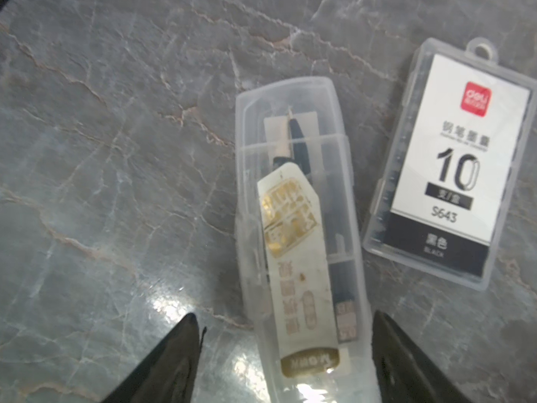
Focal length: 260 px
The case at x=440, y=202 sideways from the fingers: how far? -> 66 mm to the right
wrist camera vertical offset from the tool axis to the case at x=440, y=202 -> 31 mm up
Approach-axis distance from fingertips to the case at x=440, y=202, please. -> 31 mm
